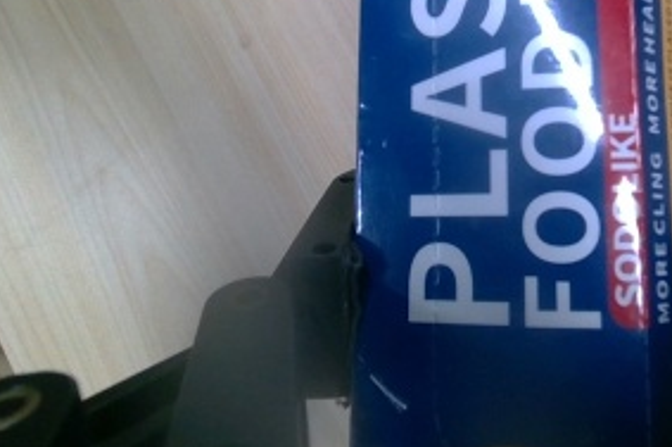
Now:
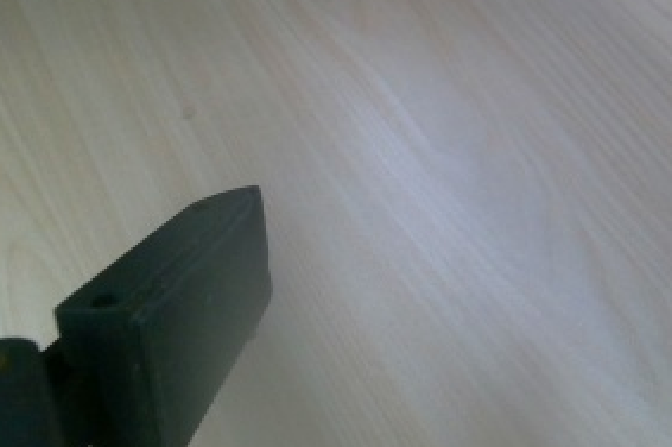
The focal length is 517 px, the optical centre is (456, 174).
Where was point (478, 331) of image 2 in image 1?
hidden
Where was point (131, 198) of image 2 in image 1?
[200, 131]
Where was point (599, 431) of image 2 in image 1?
hidden
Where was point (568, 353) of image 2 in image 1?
hidden
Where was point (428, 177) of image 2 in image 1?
hidden
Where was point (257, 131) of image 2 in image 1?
[315, 66]
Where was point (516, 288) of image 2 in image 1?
hidden
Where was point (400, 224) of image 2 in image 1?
hidden
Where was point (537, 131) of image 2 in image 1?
hidden
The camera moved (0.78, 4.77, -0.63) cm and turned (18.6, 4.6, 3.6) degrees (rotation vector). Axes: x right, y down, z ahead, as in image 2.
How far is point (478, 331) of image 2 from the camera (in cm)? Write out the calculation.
Same point in image 1: hidden, so can't triangulate
Estimated depth ≈ 19.0 cm
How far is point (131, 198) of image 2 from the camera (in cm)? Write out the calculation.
Same point in image 1: (200, 131)
Lens distortion: small
Corrected for the turn = (200, 131) rotated by (-18.6, -4.6, -3.6) degrees = (139, 323)
Disparity in y = 323 - 198 = 125 px
Pixels from centre = 323 - 174 = 149 px
Depth = (focal length × move down - pixels from centre × move ahead) / disparity = (517 × 4.77 - 149 × (-0.63)) / 125 = (2466.09 - (-93.87)) / 125 = 2559.96 / 125 = 20.5 cm
